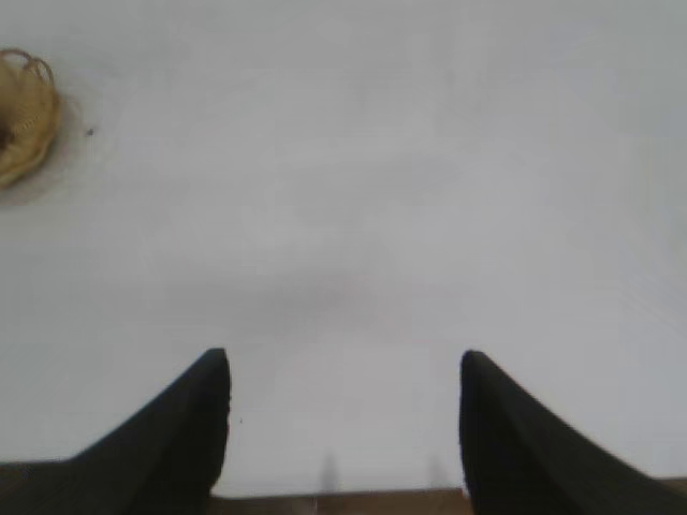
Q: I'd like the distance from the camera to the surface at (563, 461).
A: 7.9cm.
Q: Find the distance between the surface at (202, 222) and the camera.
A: 36.6cm.
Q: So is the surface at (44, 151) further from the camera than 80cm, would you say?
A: No.
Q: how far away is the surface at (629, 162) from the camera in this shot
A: 35.8cm.
